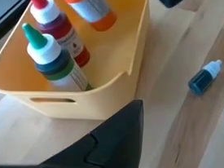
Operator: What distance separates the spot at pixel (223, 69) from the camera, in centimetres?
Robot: About 29.9 cm
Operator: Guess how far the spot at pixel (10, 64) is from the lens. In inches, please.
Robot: About 12.4 in
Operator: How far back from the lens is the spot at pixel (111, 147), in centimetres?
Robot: About 6.9 cm
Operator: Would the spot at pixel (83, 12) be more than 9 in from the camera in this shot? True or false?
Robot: True
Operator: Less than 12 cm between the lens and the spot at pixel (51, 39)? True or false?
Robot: False
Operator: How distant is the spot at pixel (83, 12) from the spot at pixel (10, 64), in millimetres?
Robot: About 98 mm
